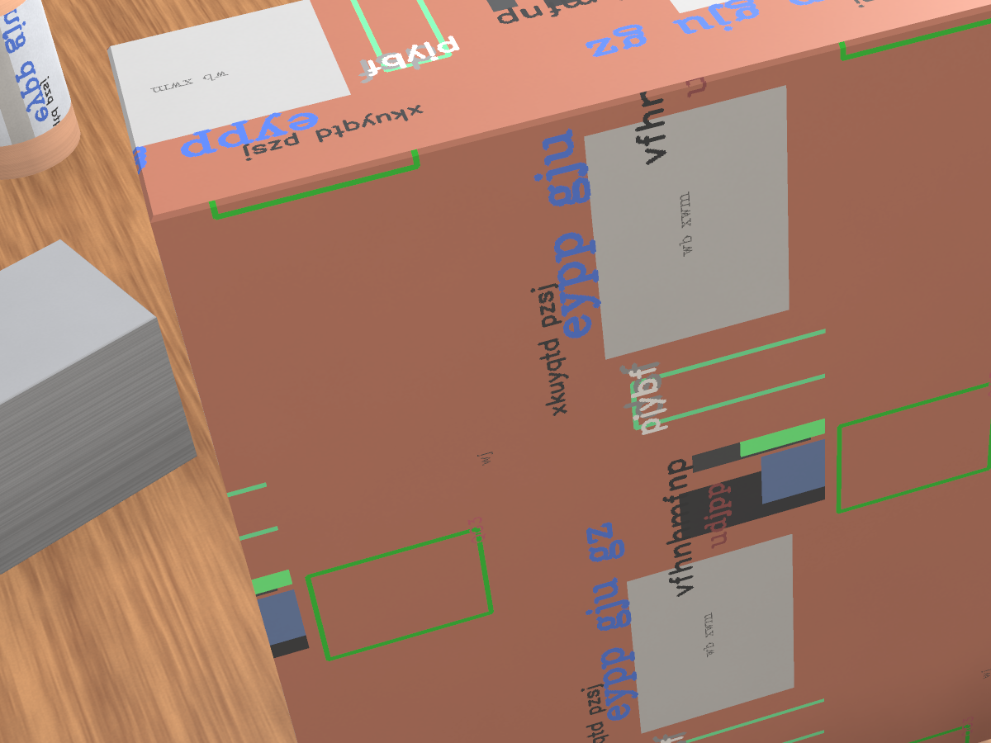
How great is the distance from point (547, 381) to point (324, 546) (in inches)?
2.18

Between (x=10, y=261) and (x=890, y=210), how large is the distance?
40.9 cm

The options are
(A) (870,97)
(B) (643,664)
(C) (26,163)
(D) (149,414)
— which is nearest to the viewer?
(A) (870,97)

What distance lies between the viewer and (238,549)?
0.559m

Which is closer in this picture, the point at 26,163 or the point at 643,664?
the point at 643,664

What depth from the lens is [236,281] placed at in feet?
1.079

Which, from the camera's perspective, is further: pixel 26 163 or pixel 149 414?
pixel 26 163

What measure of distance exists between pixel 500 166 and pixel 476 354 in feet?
0.134

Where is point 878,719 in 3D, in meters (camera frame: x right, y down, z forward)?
(0.093, 0.084, 0.459)

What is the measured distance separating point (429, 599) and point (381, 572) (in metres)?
0.014

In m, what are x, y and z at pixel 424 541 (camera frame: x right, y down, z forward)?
(-0.014, 0.034, 0.380)

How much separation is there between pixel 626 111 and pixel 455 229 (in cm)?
3.6

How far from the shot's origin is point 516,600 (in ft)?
1.305

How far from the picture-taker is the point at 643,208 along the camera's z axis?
1.128 ft

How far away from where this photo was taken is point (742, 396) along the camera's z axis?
380 mm

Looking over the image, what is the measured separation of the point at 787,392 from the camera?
382mm

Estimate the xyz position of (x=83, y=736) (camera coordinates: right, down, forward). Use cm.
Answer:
(-11.1, 9.9, 51.2)

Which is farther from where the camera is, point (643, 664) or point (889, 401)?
point (643, 664)

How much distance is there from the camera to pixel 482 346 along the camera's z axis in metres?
0.353

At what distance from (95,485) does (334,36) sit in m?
0.252

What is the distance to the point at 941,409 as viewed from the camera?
0.398 meters

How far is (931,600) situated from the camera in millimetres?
437

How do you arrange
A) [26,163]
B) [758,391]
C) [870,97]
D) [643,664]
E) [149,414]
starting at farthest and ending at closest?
[26,163], [149,414], [643,664], [758,391], [870,97]
